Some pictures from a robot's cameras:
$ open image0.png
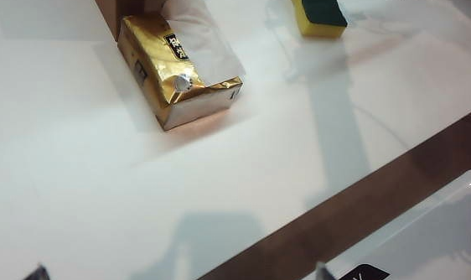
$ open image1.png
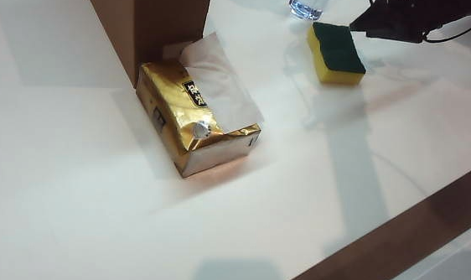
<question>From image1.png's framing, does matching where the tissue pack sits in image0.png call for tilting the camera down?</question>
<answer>yes</answer>
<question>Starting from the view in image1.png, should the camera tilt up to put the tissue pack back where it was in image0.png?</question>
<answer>no</answer>
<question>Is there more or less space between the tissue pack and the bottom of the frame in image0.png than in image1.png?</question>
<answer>more</answer>
